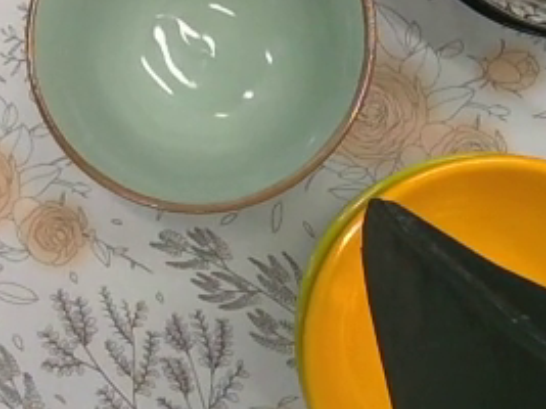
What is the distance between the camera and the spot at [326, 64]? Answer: Approximately 28.3 centimeters
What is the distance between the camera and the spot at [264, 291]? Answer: Approximately 33.2 centimeters
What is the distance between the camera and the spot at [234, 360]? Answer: Approximately 33.4 centimeters
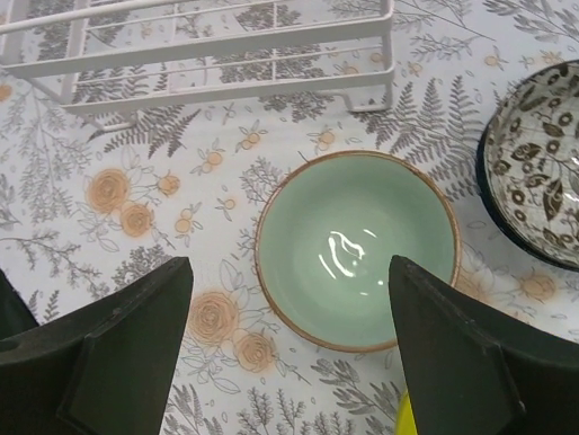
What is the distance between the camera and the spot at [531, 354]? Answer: Approximately 6.9 centimeters
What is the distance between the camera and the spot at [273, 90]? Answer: Approximately 32.0 centimeters
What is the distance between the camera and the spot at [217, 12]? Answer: Approximately 40.4 centimeters
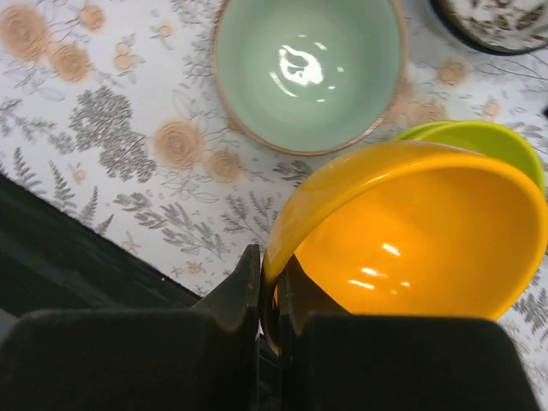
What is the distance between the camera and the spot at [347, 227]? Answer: Approximately 16.4 centimeters
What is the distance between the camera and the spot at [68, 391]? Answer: Approximately 3.0 centimeters
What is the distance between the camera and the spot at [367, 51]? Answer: Approximately 22.0 centimeters
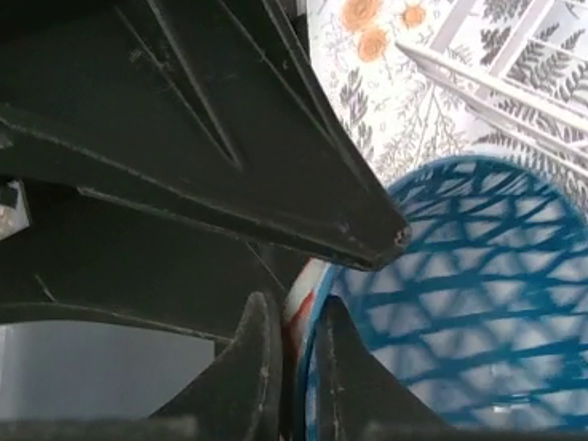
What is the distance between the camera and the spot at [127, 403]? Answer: Approximately 58.6 centimeters
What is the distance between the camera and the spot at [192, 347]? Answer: Approximately 54.7 centimeters
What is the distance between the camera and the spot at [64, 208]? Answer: Approximately 19.1 centimeters
